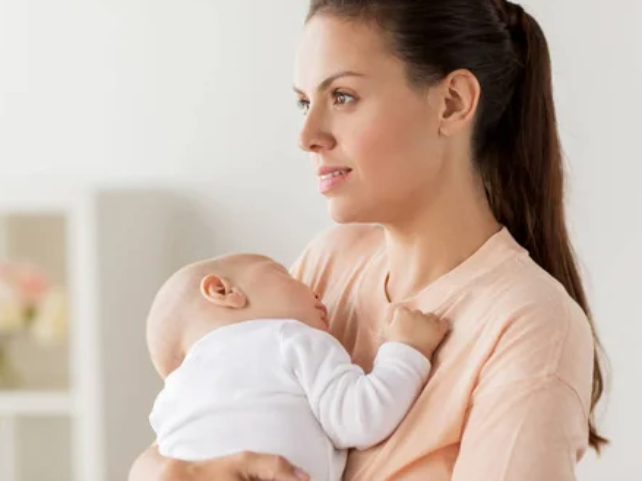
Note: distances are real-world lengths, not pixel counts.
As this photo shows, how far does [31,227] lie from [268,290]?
1.63m

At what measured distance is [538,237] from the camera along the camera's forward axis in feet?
5.25

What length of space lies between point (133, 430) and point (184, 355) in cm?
153

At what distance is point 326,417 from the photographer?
4.78 feet

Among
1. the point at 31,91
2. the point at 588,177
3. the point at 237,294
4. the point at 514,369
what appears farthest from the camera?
the point at 31,91

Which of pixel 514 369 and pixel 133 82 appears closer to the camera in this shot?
pixel 514 369

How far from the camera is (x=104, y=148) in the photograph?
11.3 feet

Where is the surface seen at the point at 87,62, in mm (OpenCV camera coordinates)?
(-629, -480, 3438)

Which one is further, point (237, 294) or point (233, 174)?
point (233, 174)

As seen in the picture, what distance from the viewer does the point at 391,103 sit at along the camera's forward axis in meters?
1.46

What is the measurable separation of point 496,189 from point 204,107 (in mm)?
1818

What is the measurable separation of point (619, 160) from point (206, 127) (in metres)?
1.07

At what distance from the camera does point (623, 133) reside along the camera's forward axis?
112 inches

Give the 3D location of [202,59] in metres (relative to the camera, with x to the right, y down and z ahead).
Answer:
(-0.31, -0.47, 3.30)

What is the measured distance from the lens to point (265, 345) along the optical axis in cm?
153

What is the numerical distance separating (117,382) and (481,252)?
5.81 feet

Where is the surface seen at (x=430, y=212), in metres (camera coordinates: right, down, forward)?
(0.13, -0.03, 1.53)

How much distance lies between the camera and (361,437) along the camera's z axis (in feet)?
4.67

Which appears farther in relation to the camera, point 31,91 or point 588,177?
point 31,91

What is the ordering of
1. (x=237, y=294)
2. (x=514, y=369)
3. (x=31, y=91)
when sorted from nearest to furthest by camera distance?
(x=514, y=369)
(x=237, y=294)
(x=31, y=91)

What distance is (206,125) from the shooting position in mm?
3307

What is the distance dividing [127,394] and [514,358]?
1932 mm

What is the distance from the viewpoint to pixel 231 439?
1.49 meters
